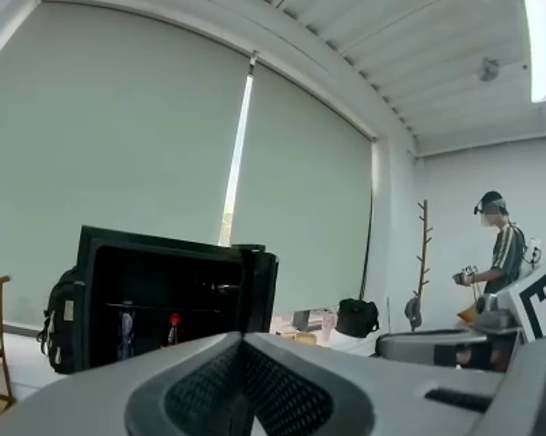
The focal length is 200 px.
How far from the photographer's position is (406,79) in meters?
1.836

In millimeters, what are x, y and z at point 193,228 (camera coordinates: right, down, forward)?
(-459, 60, 1125)

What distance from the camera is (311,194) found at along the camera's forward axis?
1.734 m

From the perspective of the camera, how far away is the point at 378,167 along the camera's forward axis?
2.421m

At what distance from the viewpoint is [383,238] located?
2.219 metres

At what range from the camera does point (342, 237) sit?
198.7cm

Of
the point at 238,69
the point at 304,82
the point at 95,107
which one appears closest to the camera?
the point at 95,107

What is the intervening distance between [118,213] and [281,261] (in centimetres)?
111.2

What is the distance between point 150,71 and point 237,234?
1.189 m

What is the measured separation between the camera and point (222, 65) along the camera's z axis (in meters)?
1.314

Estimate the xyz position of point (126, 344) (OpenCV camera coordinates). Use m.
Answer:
(-0.459, 0.406, 0.482)

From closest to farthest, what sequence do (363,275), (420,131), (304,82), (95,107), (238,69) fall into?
(95,107) < (238,69) < (304,82) < (363,275) < (420,131)

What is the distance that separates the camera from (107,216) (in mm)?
840

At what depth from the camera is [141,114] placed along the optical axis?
96.5 cm

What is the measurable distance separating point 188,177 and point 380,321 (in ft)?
7.714

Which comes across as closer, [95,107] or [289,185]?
[95,107]

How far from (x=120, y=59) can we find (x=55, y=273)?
1.299 metres

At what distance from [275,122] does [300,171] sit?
0.437 m

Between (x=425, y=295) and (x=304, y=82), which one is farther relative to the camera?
(x=425, y=295)

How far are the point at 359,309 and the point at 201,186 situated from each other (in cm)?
170.1

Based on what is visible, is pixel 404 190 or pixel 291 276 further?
pixel 404 190

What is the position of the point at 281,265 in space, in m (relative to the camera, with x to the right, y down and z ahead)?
(0.069, 0.350, 1.492)

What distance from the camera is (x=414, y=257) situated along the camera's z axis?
2634 mm
